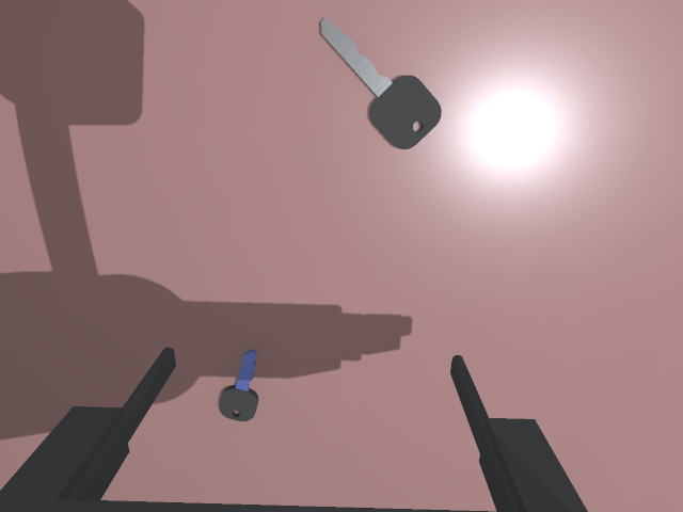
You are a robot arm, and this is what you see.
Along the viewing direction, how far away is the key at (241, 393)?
20.9 cm.

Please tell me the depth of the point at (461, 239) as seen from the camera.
18.7 cm.

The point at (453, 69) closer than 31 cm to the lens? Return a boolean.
True

